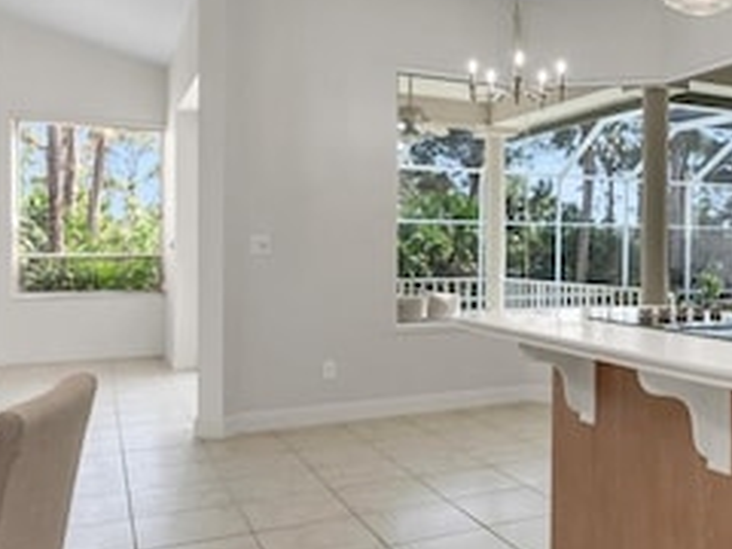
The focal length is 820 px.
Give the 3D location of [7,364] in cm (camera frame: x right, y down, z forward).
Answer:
(-307, 80, 845)

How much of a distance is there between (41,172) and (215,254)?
4161 mm

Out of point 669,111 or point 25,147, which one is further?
point 25,147

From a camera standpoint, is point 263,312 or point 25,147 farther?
point 25,147

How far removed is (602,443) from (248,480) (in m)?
2.26

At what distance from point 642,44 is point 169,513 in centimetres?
410

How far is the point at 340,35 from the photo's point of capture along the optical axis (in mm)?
5384

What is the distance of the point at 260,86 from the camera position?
5.23 metres

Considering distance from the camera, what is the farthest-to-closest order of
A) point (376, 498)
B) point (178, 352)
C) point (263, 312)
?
point (178, 352) → point (263, 312) → point (376, 498)

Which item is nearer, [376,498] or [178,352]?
[376,498]

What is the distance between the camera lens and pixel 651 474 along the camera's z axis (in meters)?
2.20

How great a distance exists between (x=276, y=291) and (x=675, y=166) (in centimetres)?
315

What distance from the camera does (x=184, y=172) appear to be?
8.09 meters

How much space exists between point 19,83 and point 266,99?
160 inches

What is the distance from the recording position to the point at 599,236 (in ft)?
20.5

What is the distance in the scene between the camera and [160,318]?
29.3ft

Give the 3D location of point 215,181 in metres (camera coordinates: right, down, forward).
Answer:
(-0.81, -0.55, 5.16)

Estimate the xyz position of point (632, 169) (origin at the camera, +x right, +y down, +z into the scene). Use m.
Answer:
(2.07, -0.82, 5.98)

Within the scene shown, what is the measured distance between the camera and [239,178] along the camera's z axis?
5.20 metres

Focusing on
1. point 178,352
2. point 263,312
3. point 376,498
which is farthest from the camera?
point 178,352

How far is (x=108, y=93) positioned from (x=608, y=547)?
7389 mm

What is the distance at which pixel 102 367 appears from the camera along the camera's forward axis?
8323mm

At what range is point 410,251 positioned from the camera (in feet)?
19.2
